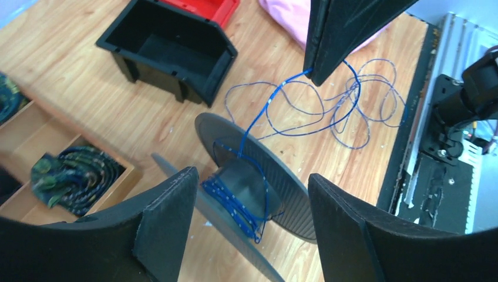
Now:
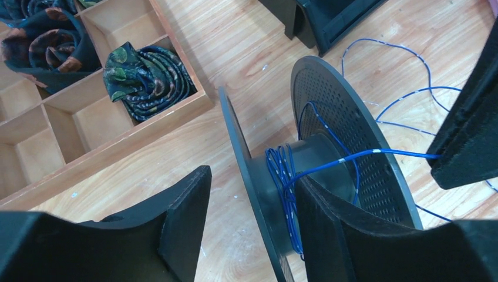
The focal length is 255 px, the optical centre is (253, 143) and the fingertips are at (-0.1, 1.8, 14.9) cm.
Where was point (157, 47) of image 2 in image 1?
[75, 147]
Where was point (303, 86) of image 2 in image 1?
[207, 132]
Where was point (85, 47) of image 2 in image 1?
out of view
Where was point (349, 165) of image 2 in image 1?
[256, 168]
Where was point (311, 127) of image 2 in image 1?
[223, 156]
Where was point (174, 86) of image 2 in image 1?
[105, 171]
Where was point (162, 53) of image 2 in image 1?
[81, 150]
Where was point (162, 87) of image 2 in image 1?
[95, 177]
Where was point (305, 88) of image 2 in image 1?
[209, 133]
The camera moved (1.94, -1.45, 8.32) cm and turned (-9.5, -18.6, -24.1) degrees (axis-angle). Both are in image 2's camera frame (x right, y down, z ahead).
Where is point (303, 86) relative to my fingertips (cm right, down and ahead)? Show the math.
Match in image 1: (207, 132)
Lens distortion: small
With the camera's turn undone = (207, 132) rotated by (9.5, 18.6, 24.1) degrees = (306, 89)
Parallax in x = 306 - 303 = 3 px, too small to triangulate
Estimated depth ≈ 18.6 cm
Right of the camera = (x - centre x) * depth / focal length = (303 - 253) * 18.6 / 255 = 3.6 cm
Down from the camera = (y - centre y) * depth / focal length = (86 - 143) * 18.6 / 255 = -4.2 cm
From the fingertips = (right, down, depth) - fingertips = (3.6, -4.2, 18.6) - (-0.1, 1.8, 14.9) = (3.7, -6.0, 3.7) cm
Would the fingertips close on that exact spot? no
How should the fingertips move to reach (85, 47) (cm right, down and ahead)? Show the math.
Match in image 1: out of view, so can't triangulate
Estimated depth ≈ 28.2 cm
Right of the camera ≈ -18.9 cm
Down from the camera ≈ -10.8 cm
From the fingertips = (right, down, depth) - fingertips = (-18.9, -10.8, 28.2) - (-0.1, 1.8, 14.9) = (-18.8, -12.6, 13.3) cm
Would the fingertips close on that exact spot? no
